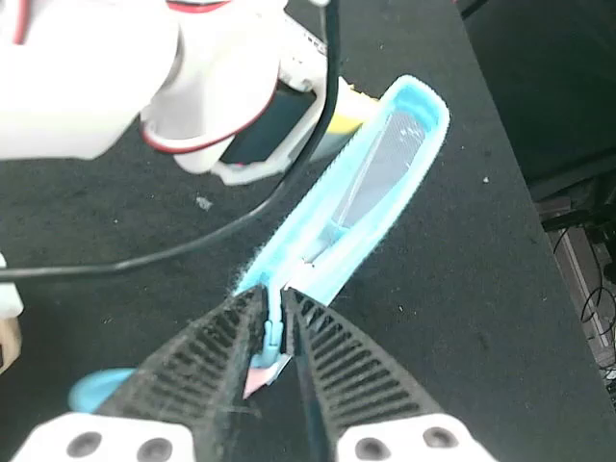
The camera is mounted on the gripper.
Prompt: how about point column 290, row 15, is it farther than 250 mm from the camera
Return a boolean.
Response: true

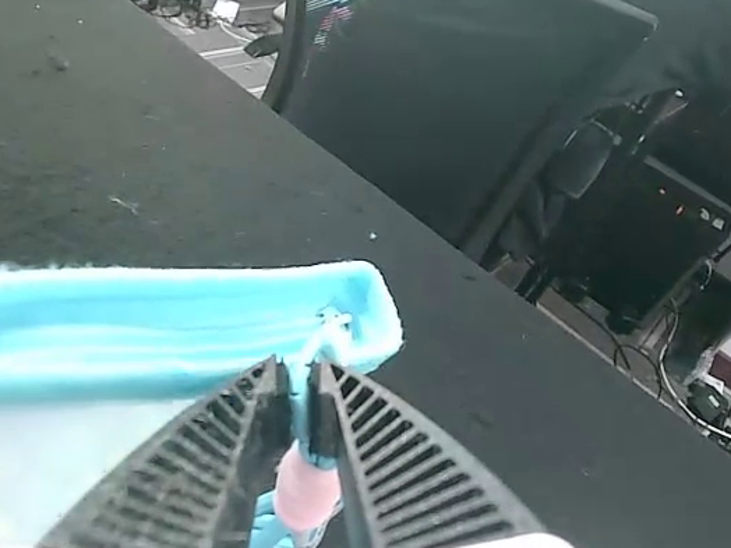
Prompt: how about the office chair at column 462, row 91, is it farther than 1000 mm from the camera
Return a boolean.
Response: false

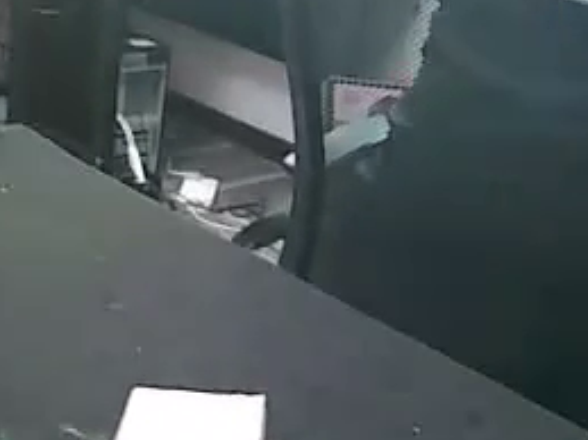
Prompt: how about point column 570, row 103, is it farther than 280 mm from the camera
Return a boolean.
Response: true

